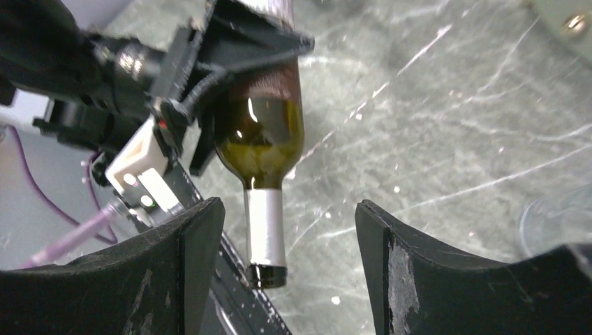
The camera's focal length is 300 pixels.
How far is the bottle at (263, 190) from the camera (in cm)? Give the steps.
Physical span ≈ 14.9 cm
Endpoints: (253, 78), (273, 287)
Span in the image = sqrt((273 - 253)^2 + (287 - 78)^2) = 210 px
Depth = focal length * physical span / span in the image = 300 * 14.9 / 210 = 21.3 cm
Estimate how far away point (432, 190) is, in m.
0.376
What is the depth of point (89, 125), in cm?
40.4
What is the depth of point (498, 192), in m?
0.354
